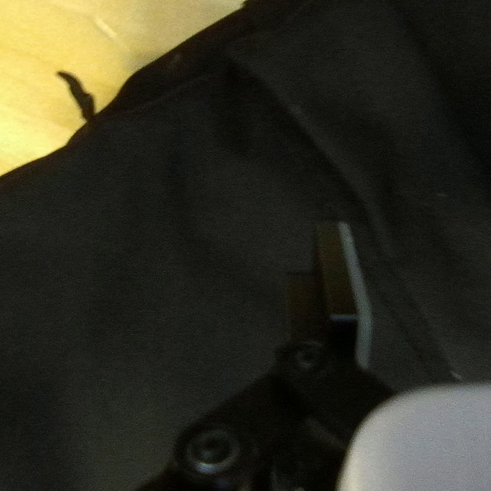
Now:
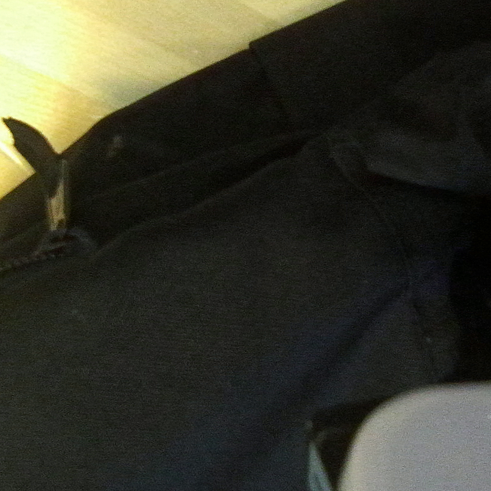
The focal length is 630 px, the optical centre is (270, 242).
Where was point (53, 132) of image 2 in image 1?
[138, 14]
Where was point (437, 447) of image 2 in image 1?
on the gripper
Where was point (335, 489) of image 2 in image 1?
on the gripper
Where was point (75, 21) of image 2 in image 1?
out of view
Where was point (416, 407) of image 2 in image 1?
on the gripper
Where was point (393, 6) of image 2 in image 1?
out of view
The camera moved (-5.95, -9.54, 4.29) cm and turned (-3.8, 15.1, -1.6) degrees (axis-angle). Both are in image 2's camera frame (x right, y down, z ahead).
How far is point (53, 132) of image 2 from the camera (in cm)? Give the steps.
In image 1: (138, 14)
Lens distortion: small
Corrected for the turn = (138, 14) rotated by (3.8, -15.1, 1.6) degrees = (-49, -67)
Shift in y = -67 - 132 = -199 px
Pixels from centre = -67 - 242 = -309 px
Depth = (focal length * move down - pixels from centre * move ahead) / shift = (630 * (-9.54) - (-309) * 4.29) / (-199) = (-6010.2 - (-1325.61)) / (-199) = -4684.59 / (-199) = 23.5 cm
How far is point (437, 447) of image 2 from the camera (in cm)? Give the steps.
In image 1: it moves with the camera, so can't triangulate
Depth ≈ 7.2 cm
